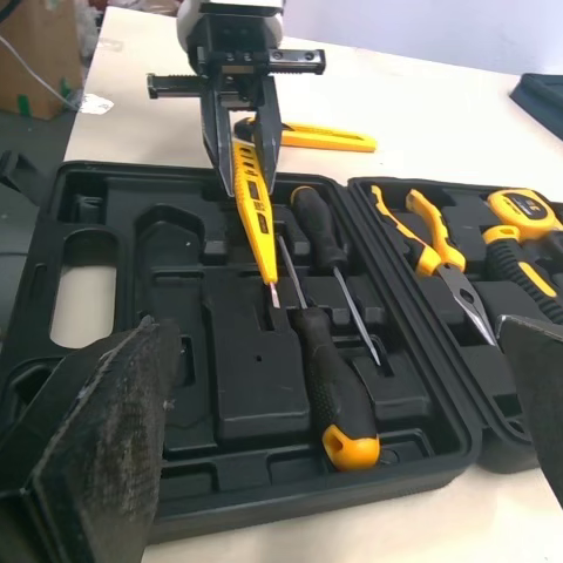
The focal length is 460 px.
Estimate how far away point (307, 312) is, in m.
0.23
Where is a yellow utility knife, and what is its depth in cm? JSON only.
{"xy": [251, 190], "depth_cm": 26.6}
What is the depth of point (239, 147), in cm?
29.3
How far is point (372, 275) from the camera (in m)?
0.27
